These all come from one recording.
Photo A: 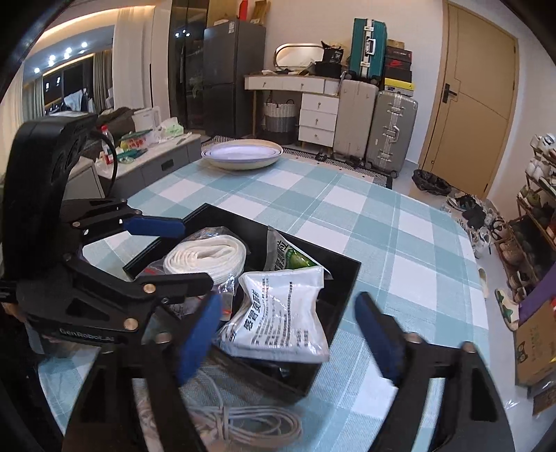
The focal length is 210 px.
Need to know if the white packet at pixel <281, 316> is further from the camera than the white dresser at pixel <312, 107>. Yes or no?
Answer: no
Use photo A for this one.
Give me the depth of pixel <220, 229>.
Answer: Somewhere near 20.8 centimetres.
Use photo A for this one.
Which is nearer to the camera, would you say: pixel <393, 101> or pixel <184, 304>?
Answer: It looks like pixel <184, 304> is nearer.
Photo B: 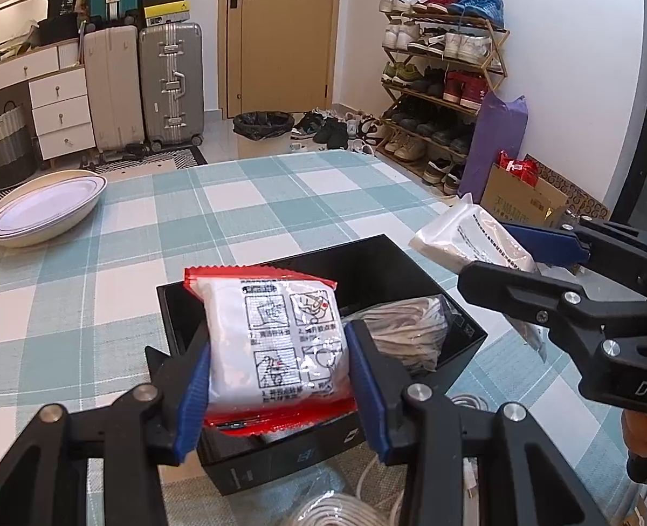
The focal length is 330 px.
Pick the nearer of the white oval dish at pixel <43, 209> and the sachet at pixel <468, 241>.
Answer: That's the sachet.
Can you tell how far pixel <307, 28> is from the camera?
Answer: Looks like 202.7 centimetres.
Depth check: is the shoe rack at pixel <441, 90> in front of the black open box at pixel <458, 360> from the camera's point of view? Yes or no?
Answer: no
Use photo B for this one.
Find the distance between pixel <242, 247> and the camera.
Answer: Roughly 35.0 centimetres from the viewpoint.
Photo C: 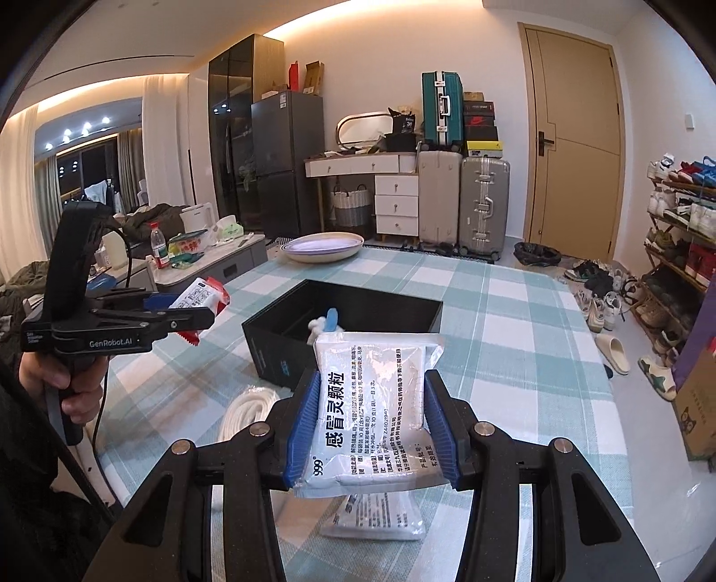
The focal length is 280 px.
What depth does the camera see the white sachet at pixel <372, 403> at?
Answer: The camera is 11.3 centimetres from the white sachet at pixel <372, 403>.
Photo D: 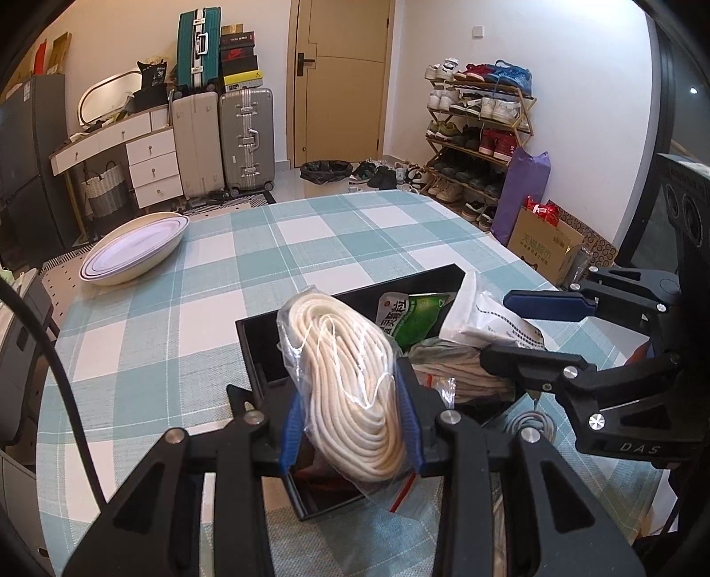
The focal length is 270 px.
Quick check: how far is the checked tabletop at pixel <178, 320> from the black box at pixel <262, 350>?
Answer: They're about 14.3 centimetres apart.
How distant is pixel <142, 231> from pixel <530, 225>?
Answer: roughly 138.0 centimetres
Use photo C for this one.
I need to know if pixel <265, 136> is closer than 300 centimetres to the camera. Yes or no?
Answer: yes
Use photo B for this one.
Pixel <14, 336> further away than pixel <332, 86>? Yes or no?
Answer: no
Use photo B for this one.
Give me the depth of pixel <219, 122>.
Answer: Somewhere near 212.6 centimetres.
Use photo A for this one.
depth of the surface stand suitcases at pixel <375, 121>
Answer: Close to 144.8 centimetres.
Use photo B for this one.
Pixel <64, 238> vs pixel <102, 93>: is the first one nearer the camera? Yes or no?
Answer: yes
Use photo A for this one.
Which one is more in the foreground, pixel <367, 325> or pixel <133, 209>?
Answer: Should be pixel <367, 325>.
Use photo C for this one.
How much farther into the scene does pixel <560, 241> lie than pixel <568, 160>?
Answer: Just about 37.3 centimetres.
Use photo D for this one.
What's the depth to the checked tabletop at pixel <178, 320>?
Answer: Maybe 24.5 centimetres.
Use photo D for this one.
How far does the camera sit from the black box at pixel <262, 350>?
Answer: Maybe 17.4 centimetres.
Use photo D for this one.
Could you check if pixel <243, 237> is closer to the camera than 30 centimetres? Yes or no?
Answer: no
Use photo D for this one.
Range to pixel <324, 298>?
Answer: 12.9 centimetres, roughly.
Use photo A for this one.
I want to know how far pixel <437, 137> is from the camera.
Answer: I'd say 158.3 centimetres.
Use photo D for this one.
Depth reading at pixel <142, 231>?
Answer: Around 35.4 centimetres.
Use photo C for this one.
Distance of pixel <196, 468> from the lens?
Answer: Approximately 6.1 centimetres.
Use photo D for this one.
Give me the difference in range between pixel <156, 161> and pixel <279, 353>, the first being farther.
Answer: Around 105.0 centimetres deeper.
